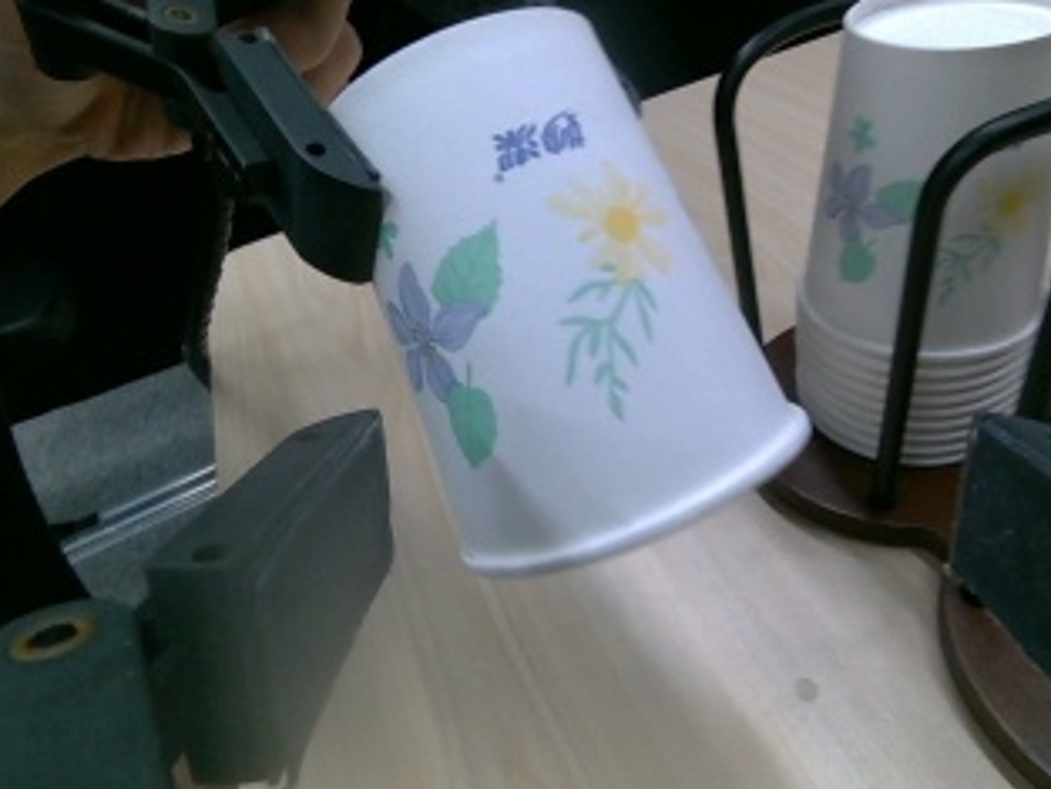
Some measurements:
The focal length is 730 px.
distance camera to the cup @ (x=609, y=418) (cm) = 11
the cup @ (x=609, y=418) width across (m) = 0.05
